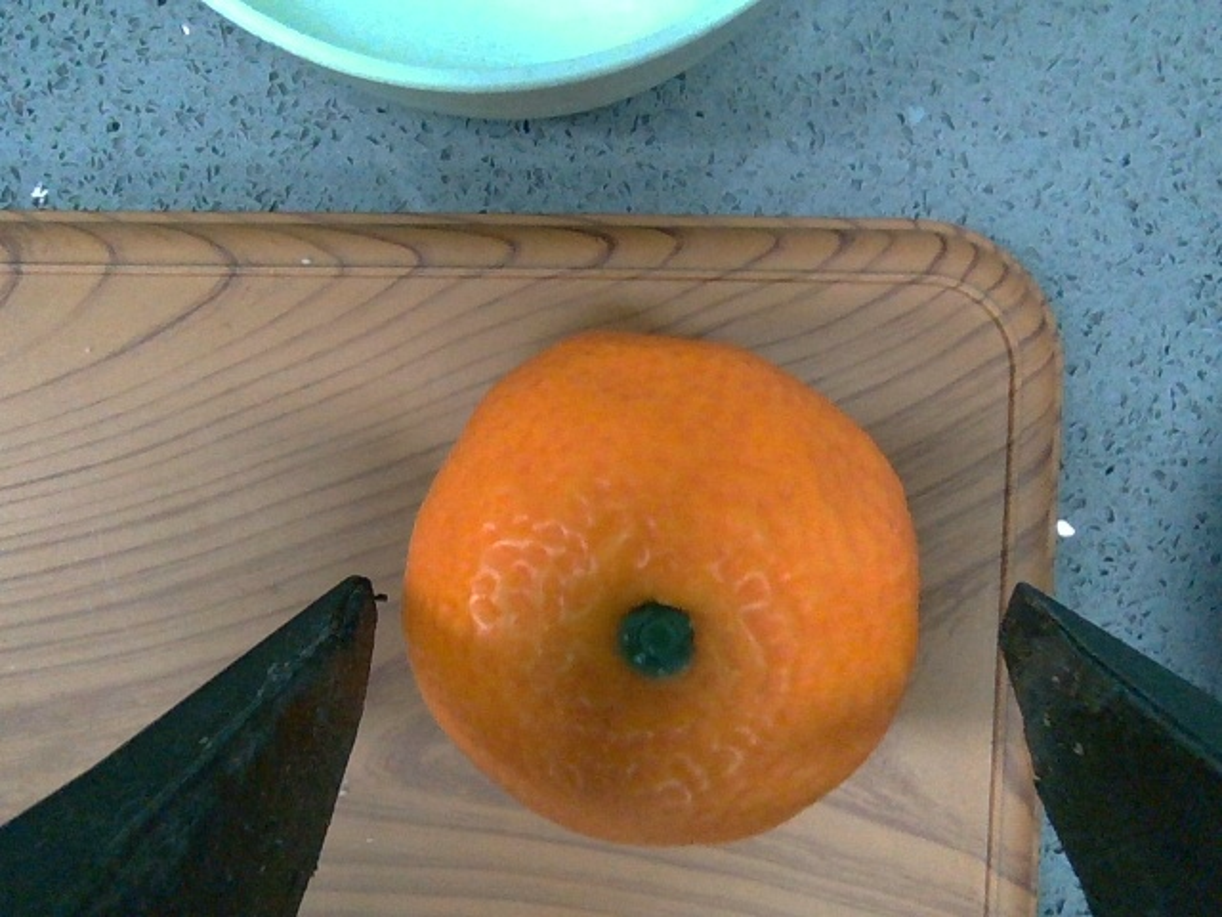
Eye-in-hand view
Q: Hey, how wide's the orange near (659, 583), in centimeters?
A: About 6.4 centimeters.
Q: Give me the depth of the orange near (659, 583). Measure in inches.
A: About 3.3 inches.
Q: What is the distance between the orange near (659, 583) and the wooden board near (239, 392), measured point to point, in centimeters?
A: About 10.8 centimeters.
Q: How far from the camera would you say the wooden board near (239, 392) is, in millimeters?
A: About 152 millimeters.
